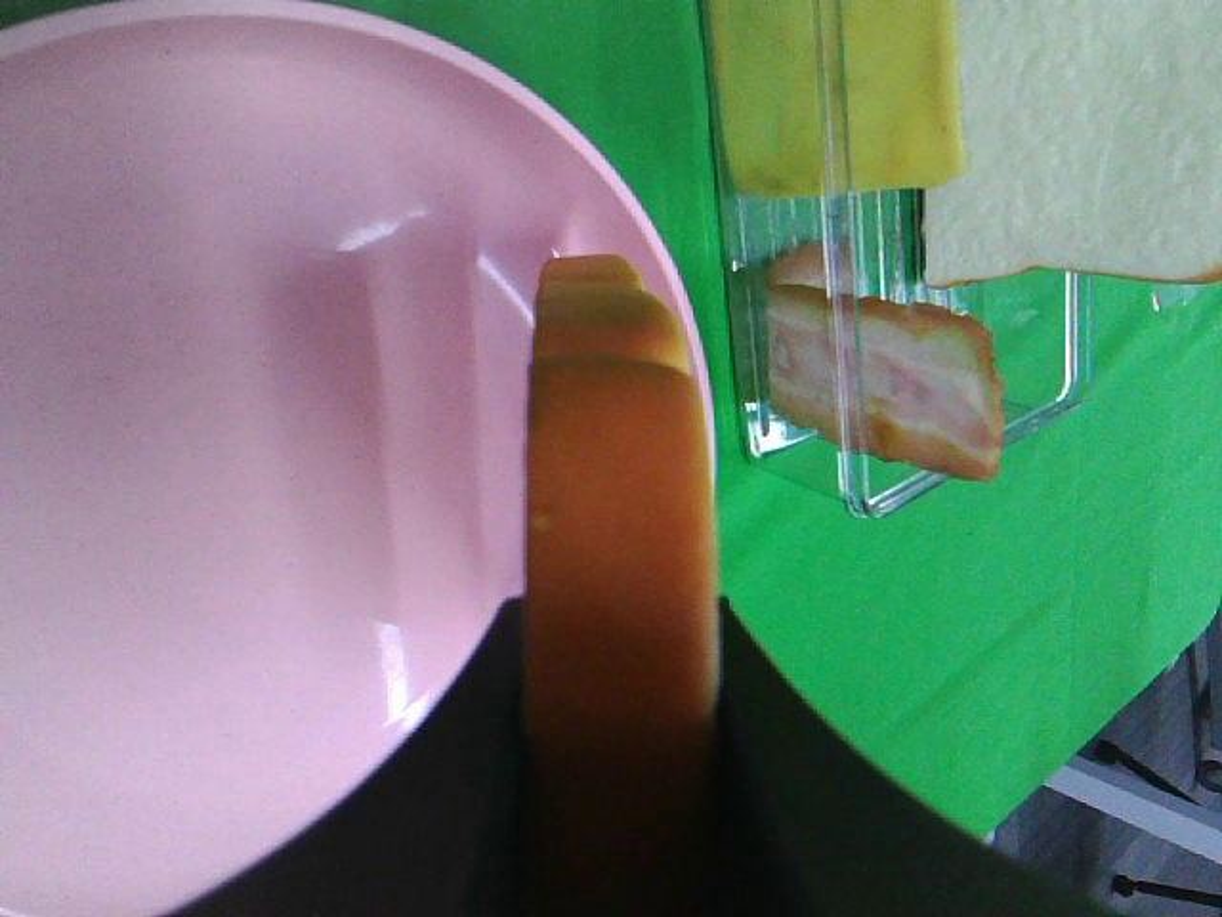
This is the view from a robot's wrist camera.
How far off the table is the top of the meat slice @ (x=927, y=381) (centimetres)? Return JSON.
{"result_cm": 9.0}
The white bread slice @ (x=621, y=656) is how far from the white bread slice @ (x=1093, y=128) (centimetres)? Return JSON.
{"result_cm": 28.2}
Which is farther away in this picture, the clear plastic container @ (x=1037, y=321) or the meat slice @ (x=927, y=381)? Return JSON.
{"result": "clear plastic container"}
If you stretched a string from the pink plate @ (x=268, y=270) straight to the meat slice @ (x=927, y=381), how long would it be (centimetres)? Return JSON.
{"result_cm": 15.6}
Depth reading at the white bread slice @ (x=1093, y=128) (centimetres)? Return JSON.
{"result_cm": 29.5}
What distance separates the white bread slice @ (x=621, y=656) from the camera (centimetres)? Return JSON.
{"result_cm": 8.2}
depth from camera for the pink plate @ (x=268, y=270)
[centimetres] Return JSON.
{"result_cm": 19.1}
